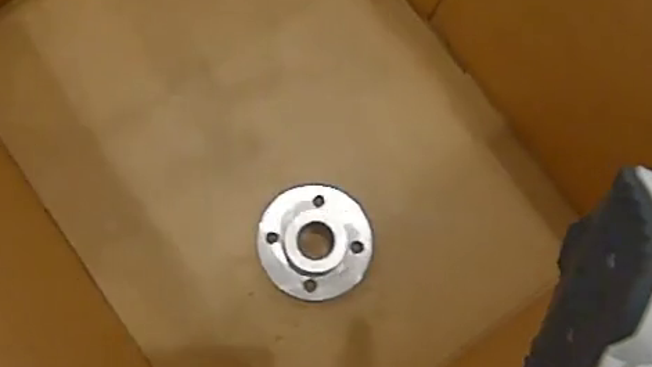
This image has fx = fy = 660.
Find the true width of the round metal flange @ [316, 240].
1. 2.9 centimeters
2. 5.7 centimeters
2
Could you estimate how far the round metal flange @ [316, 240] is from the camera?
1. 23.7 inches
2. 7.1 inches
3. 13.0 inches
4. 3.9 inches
3
